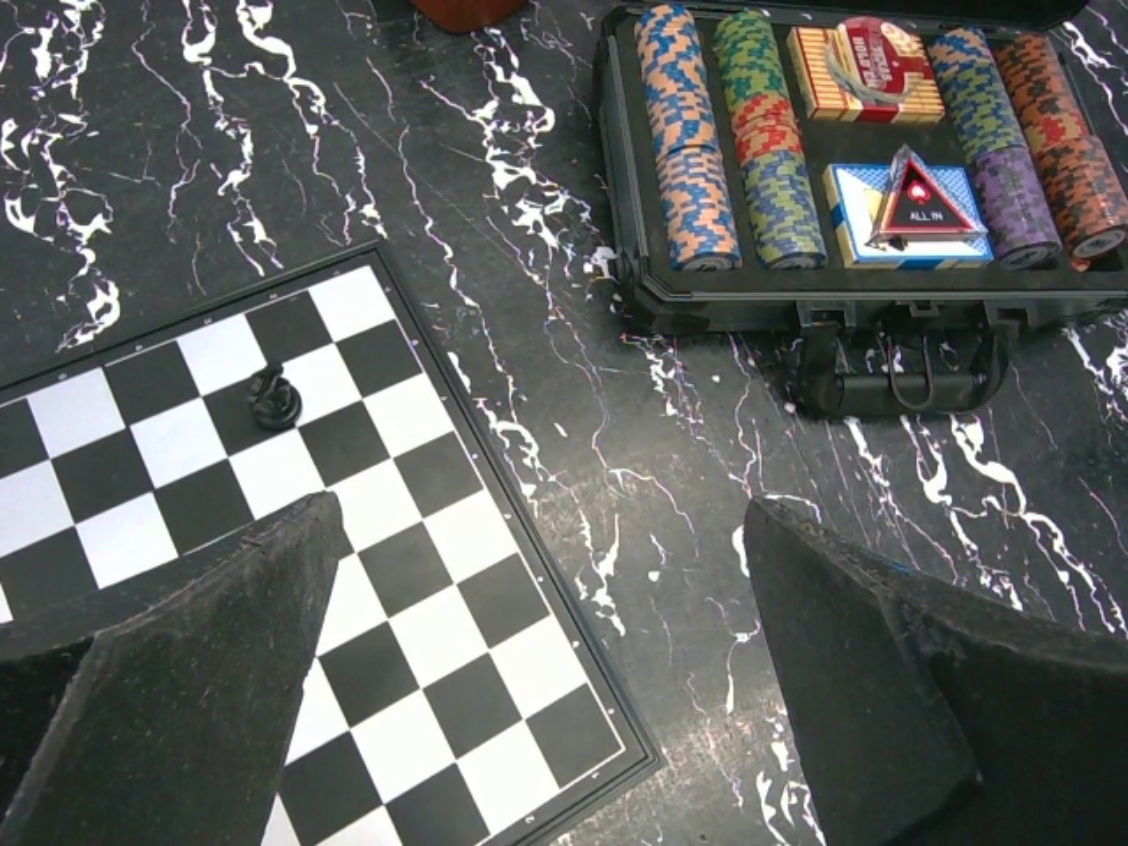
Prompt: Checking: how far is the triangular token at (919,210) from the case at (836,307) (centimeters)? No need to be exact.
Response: 8 cm

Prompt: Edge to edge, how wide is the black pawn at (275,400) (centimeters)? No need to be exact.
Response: 2 cm

